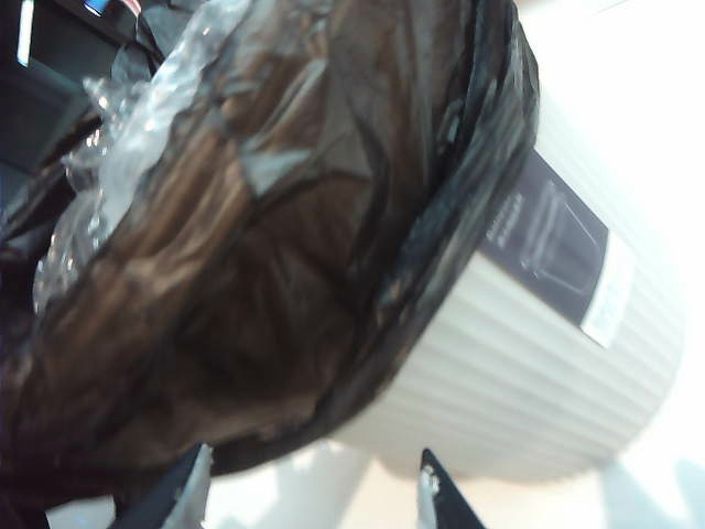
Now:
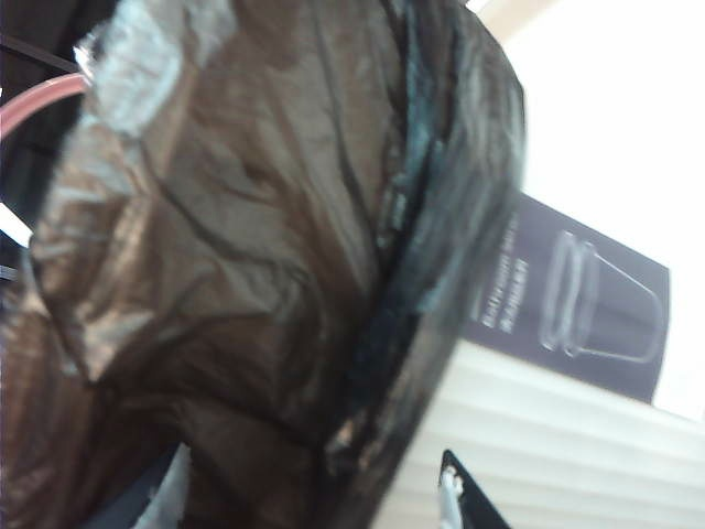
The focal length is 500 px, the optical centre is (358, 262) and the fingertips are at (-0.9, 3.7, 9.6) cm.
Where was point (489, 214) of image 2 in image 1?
[518, 146]
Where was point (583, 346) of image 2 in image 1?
[546, 271]
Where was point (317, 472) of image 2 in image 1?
[362, 324]
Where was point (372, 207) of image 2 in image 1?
[436, 121]
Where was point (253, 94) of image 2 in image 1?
[397, 2]
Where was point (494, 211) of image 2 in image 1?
[520, 145]
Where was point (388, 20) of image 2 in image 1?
out of view
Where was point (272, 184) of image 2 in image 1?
[388, 78]
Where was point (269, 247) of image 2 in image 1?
[375, 129]
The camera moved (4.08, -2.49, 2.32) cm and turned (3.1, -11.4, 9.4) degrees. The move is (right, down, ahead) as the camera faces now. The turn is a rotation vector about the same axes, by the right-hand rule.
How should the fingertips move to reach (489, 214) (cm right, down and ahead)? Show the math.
Match in image 1: (518, 146)
Lens distortion: small
Corrected for the turn = (518, 146) rotated by (-3.1, 11.4, -9.4) degrees = (612, 131)
Shift in x = 612 - 489 = 123 px
Pixels from centre = 612 - 358 = 254 px
Depth = (focal length * move right - pixels from centre * move ahead) / shift = (500 * 4.08 - 254 * 2.32) / 123 = (2040 - 589.28) / 123 = 1450.72 / 123 = 11.8 cm
Right of the camera = (x - centre x) * depth / focal length = (489 - 358) * 11.8 / 500 = 3.1 cm
Down from the camera = (y - centre y) * depth / focal length = (214 - 262) * 11.8 / 500 = -1.1 cm
From the fingertips = (right, down, depth) - fingertips = (3.1, -1.1, 11.8) - (-0.9, 3.7, 9.6) = (4.0, -4.8, 2.2) cm
Between the fingers? no
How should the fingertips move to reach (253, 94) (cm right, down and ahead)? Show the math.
Match in image 1: (397, 2)
Lens distortion: small
Corrected for the turn = (397, 2) rotated by (-3.1, 11.4, -9.4) degrees = (455, 18)
Shift in x = 455 - 253 = 202 px
Pixels from centre = 455 - 358 = 97 px
Depth = (focal length * move right - pixels from centre * move ahead) / shift = (500 * 4.08 - 97 * 2.32) / 202 = (2040 - 225.04) / 202 = 1814.96 / 202 = 9.0 cm
Right of the camera = (x - centre x) * depth / focal length = (253 - 358) * 9.0 / 500 = -1.9 cm
Down from the camera = (y - centre y) * depth / focal length = (94 - 262) * 9.0 / 500 = -3.0 cm
From the fingertips = (right, down, depth) - fingertips = (-1.9, -3.0, 9.0) - (-0.9, 3.7, 9.6) = (-1.0, -6.7, -0.6) cm
Between the fingers? no
